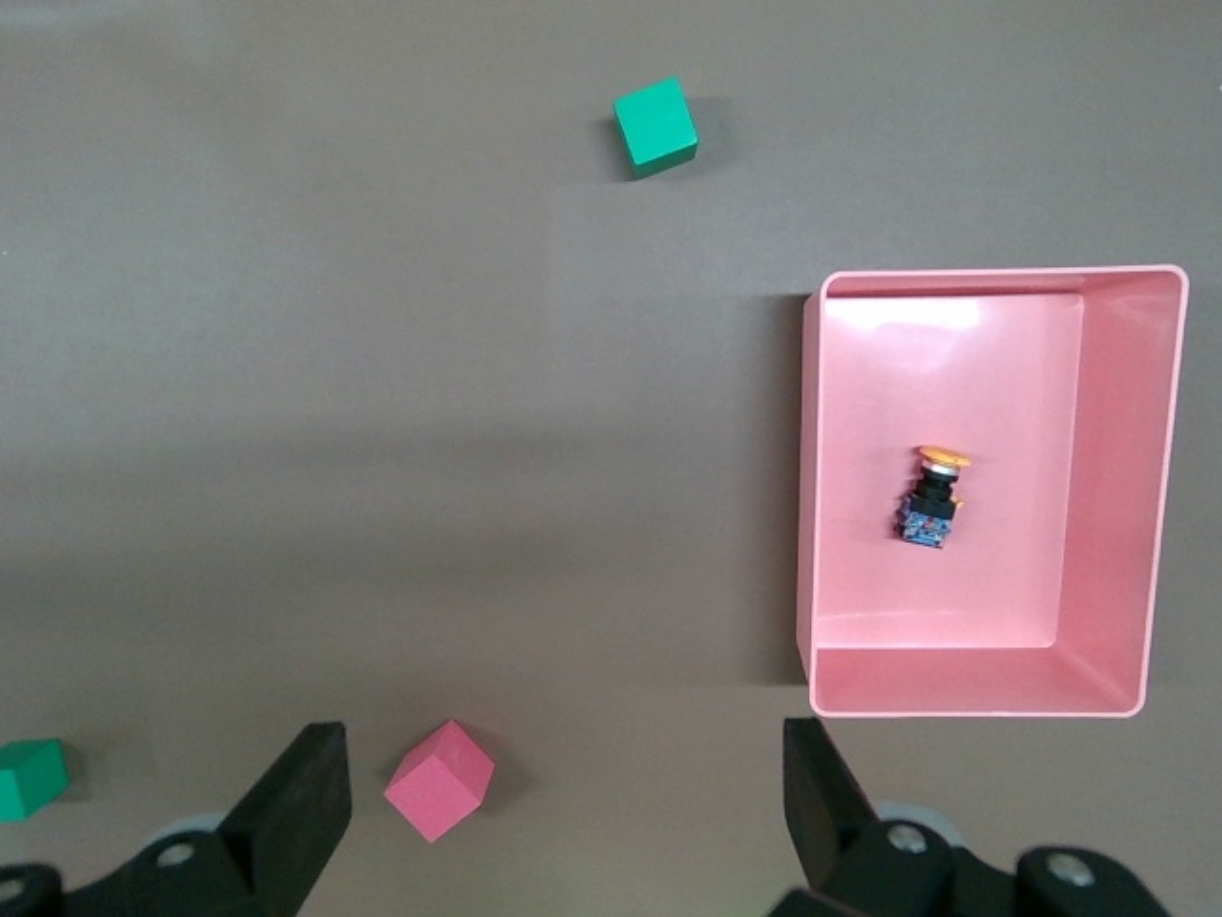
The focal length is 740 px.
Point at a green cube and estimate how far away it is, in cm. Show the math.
Position in the image: (655, 119)
Edges: (625, 137), (691, 116)
Span in the image = sqrt((691 - 625)^2 + (137 - 116)^2) = 69 px
Real span ≈ 4.9 cm
Depth = focal length * real span / span in the image = 740 * 4.9 / 69 = 52.6 cm
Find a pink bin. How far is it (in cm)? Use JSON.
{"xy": [1041, 373], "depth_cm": 58.8}
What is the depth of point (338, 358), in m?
0.62
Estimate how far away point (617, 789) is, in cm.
67.4
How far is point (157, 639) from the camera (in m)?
0.67
